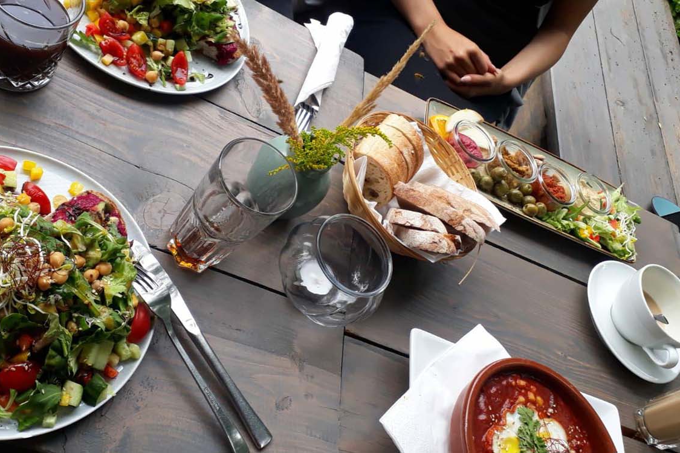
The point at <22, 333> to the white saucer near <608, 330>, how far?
65.3 cm

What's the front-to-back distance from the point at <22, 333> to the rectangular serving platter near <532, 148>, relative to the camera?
44.3 cm

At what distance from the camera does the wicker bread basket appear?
83.2 cm

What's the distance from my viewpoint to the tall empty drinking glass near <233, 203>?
61.1 cm

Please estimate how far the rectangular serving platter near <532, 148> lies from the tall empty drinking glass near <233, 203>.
53.9 cm

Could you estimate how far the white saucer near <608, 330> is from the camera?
85.7 cm

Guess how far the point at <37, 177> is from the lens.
61.7 cm

